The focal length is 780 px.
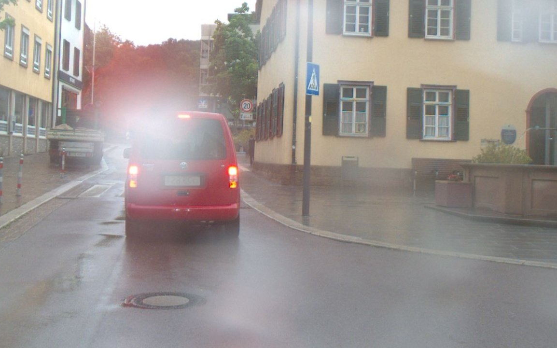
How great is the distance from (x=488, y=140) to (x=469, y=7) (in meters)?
4.06

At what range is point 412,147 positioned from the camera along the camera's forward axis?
24804mm

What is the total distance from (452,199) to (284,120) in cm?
932

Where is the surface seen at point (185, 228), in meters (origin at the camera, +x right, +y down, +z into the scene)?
(-1.31, 0.73, 10.98)

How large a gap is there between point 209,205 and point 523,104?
16.8 m

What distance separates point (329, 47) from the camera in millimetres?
24518

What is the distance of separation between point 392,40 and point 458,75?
2365mm

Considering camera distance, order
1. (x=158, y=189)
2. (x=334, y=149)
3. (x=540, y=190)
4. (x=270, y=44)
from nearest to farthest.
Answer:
1. (x=158, y=189)
2. (x=540, y=190)
3. (x=334, y=149)
4. (x=270, y=44)

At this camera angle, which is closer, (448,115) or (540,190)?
(540,190)

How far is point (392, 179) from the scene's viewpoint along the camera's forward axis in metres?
24.7

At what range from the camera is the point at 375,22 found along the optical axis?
24.6 m

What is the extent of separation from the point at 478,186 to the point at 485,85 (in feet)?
29.1

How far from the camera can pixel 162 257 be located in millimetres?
10526

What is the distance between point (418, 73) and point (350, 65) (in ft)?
7.24

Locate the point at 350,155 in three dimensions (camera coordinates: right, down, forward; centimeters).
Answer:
(224, -57, 2463)

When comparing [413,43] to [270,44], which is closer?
[413,43]

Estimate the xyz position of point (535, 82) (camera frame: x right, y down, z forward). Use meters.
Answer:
(8.19, -2.79, 25.23)

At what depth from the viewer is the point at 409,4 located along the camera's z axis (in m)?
24.8

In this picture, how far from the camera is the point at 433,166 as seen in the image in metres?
24.7

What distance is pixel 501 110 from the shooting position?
82.4ft

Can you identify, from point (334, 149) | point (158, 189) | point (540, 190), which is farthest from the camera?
point (334, 149)

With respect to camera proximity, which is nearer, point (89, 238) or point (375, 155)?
point (89, 238)

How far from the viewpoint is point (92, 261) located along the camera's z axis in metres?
9.52
